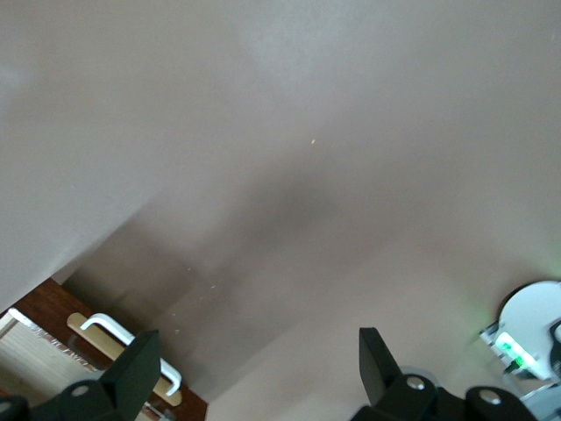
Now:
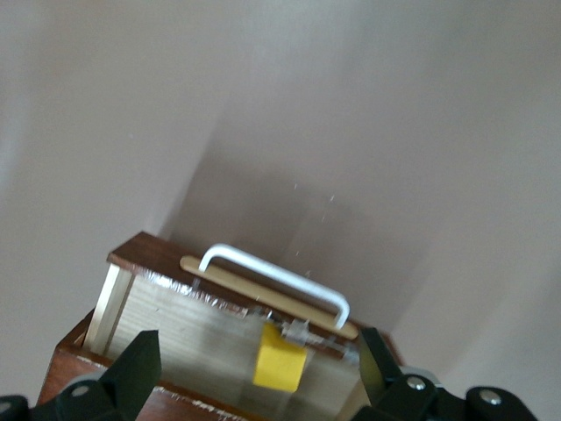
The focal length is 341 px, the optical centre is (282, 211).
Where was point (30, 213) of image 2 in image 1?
out of view
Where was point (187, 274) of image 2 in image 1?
[68, 331]
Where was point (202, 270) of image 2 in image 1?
[81, 330]
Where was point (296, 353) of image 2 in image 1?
hidden
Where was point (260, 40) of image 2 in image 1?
[198, 162]
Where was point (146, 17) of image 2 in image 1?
[117, 111]
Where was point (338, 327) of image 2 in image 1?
[167, 395]
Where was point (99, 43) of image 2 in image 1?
[72, 112]
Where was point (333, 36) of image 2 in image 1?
[252, 181]
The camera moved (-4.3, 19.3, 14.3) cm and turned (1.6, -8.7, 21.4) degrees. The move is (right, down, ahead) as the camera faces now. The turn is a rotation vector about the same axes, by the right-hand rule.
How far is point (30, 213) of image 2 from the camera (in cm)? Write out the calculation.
Same point in image 1: out of view, so can't triangulate
Depth ≈ 49.9 cm
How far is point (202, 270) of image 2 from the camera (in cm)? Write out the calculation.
Same point in image 1: (81, 330)
Lens distortion: small
Corrected for the turn = (81, 330) rotated by (-1.6, 8.7, -21.4) degrees = (197, 386)
Disparity in y = 386 − 270 = 116 px
Pixels from centre = 386 − 211 = 175 px
Depth = (focal length × move down − pixels from centre × move ahead) ÷ disparity = (341 × 19.3 − 175 × 14.3) ÷ 116 = (6581.3 − 2502.5) ÷ 116 = 4078.8 ÷ 116 = 35.2 cm
